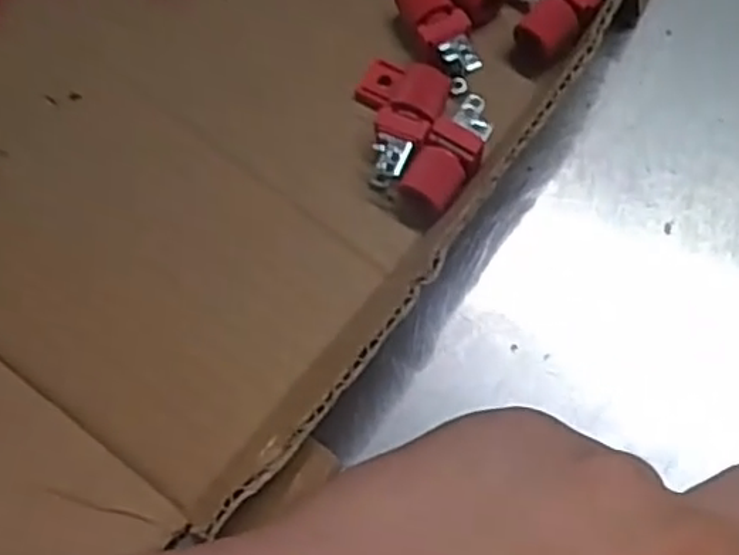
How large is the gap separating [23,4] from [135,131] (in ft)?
0.17

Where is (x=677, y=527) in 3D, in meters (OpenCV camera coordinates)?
(0.052, 0.042, 0.134)

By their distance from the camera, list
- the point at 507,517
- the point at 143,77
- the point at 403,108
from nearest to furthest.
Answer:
the point at 507,517, the point at 403,108, the point at 143,77

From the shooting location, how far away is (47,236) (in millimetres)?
230

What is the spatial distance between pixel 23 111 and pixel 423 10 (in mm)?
114

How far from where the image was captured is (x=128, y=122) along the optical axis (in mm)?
243

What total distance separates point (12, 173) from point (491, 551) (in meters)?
0.17

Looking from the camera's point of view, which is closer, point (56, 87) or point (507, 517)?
point (507, 517)

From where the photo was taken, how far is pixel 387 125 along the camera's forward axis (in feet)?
0.73

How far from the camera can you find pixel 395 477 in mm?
147

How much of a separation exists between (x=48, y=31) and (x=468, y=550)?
0.20 metres

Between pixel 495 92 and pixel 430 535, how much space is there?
14.0 centimetres

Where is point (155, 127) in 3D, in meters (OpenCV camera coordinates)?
(-0.060, -0.042, 0.244)

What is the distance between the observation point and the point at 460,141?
219 mm

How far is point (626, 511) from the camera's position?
13.5 cm

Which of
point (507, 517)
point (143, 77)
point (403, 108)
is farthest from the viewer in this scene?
point (143, 77)

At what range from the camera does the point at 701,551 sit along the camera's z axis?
13.1 centimetres

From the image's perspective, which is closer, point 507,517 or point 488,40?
point 507,517

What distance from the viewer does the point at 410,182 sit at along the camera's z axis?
21.8cm

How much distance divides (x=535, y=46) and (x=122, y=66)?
0.384 ft

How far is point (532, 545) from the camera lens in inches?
5.30

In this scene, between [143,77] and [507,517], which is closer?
[507,517]

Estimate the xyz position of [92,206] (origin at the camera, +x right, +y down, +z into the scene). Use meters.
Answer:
(-0.075, -0.019, 0.237)
